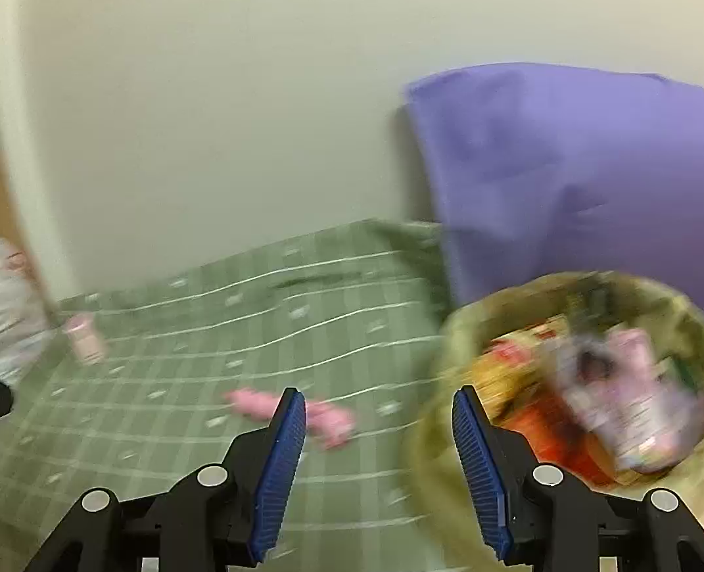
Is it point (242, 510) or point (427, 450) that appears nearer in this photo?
point (242, 510)

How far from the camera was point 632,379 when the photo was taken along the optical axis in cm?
21.2

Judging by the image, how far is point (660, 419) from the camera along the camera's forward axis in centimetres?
19.2

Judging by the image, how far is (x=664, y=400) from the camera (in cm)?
20.1

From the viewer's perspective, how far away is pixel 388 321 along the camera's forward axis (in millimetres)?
447

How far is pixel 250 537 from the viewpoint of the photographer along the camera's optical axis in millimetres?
58

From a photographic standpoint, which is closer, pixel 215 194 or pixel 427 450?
pixel 427 450

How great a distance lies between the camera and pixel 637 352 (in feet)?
0.75

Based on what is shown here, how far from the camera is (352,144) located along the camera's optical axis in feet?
1.59

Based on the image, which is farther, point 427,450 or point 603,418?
point 427,450

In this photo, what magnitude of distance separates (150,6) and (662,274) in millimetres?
720

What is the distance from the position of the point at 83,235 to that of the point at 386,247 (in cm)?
48.1

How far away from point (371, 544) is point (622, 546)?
26.3 centimetres

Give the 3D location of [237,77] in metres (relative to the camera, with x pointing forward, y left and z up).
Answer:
(0.445, 0.145, 0.260)

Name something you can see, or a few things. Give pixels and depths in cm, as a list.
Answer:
- purple pillow (640, 198): 35.2 cm
- bin (587, 374): 21.9 cm

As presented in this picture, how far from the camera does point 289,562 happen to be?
10.13 inches

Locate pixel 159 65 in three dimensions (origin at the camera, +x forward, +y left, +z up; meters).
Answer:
(0.431, 0.256, 0.289)

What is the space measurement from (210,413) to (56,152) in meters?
0.46
